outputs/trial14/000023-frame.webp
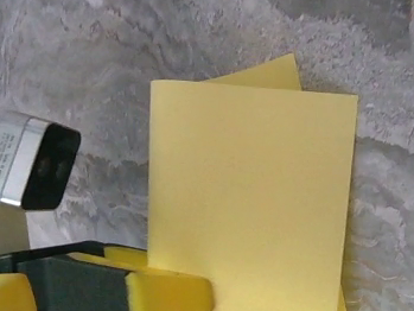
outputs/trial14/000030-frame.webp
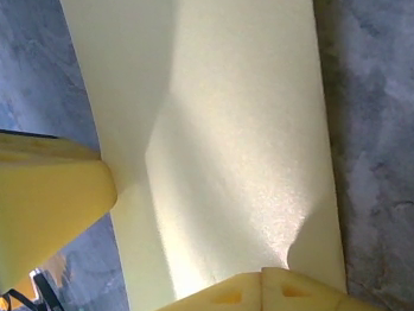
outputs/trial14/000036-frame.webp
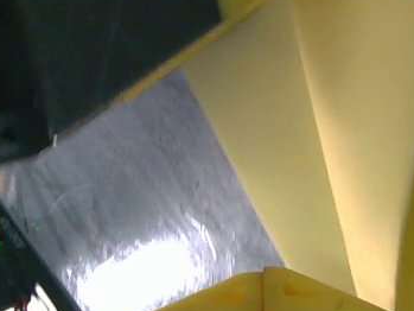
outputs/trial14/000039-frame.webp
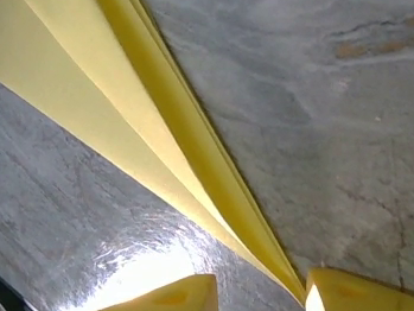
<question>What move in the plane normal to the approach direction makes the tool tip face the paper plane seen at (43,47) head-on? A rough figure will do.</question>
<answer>Left 6 centimetres, up 4 centimetres.</answer>
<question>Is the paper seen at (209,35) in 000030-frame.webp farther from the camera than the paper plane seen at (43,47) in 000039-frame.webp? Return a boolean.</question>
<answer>False</answer>
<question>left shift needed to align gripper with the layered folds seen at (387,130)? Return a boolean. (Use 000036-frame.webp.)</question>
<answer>False</answer>
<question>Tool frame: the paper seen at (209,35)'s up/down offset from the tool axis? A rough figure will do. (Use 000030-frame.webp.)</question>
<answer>Up 5 centimetres.</answer>
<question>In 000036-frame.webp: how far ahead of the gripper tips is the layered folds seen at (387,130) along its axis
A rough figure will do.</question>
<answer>Approx. 2 centimetres.</answer>
